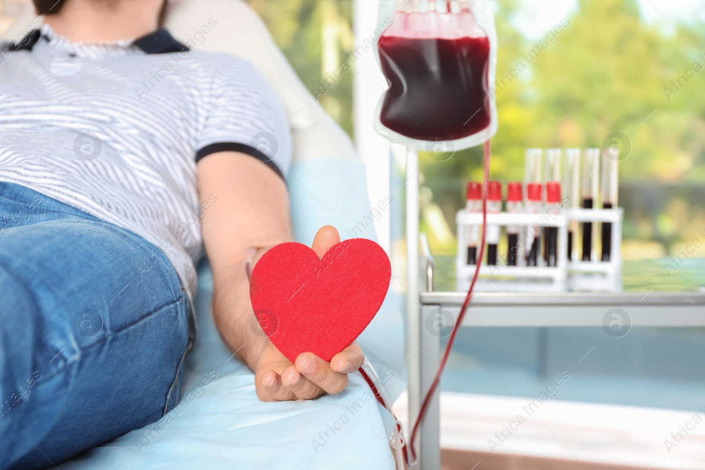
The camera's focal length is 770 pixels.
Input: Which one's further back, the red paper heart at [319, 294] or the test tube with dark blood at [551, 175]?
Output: test tube with dark blood
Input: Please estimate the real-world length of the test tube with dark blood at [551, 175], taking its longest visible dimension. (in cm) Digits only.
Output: 15.1
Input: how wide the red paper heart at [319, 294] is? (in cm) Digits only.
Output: 12.4
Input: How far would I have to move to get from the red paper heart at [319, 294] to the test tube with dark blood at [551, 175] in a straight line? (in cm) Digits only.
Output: 49.2
